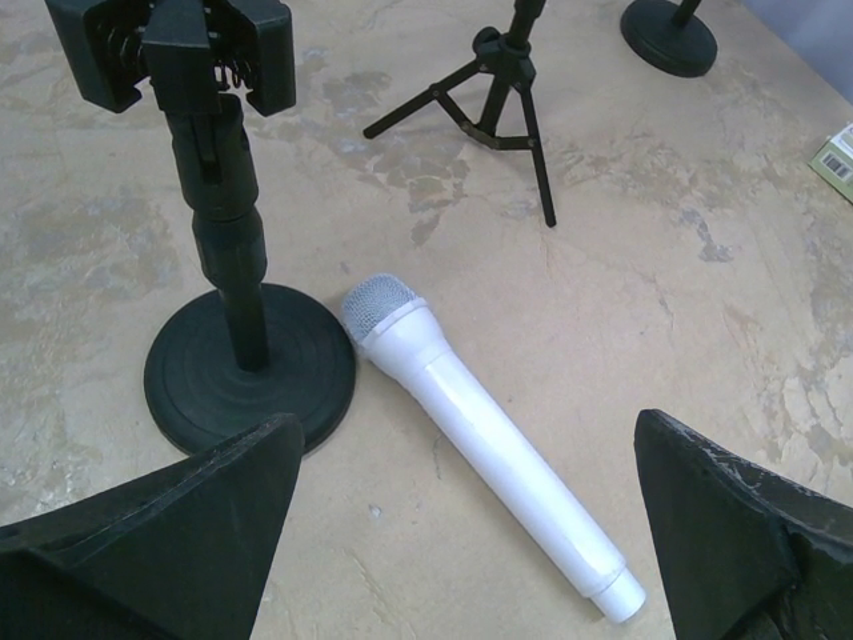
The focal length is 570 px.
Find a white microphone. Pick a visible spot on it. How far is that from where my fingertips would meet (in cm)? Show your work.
Where the fingertips would meet: at (468, 422), depth ≈ 14.8 cm
White microphone: at (393, 330), depth ≈ 31.3 cm
Forward = object depth - fingertip depth = 31.3 - 14.8 = 16.5 cm
Right of the fingertips ≈ -5.0 cm
Down from the fingertips ≈ -2.2 cm
Total distance = sqrt(forward^2 + right^2 + down^2) = sqrt(16.5^2 + (-5.0)^2 + (-2.2)^2) = 17.4 cm
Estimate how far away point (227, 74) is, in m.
0.140
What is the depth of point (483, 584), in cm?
30.7
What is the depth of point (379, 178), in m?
0.417
